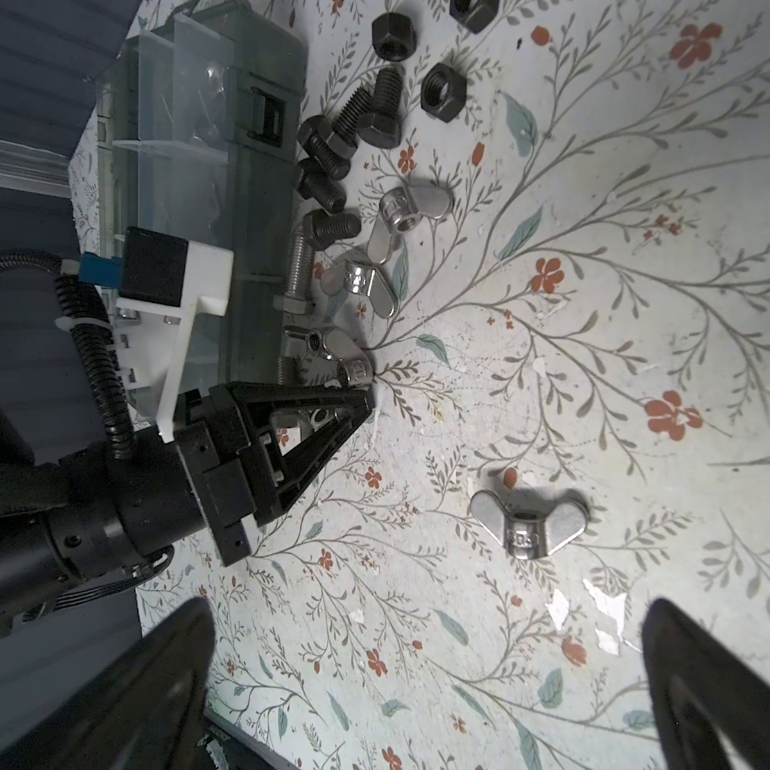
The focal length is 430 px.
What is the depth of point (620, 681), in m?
0.192
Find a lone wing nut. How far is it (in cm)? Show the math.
Position in the image: (529, 523)
Opposite edges: (480, 522), (581, 532)
Size in the image = √((581 − 480)² + (532 − 522)²) = 101 px
Real size ≈ 4.7 cm
Depth = focal length × real size ÷ size in the image = 430 × 4.7 ÷ 101 = 20.0 cm
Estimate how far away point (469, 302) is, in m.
0.225
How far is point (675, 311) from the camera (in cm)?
16.5
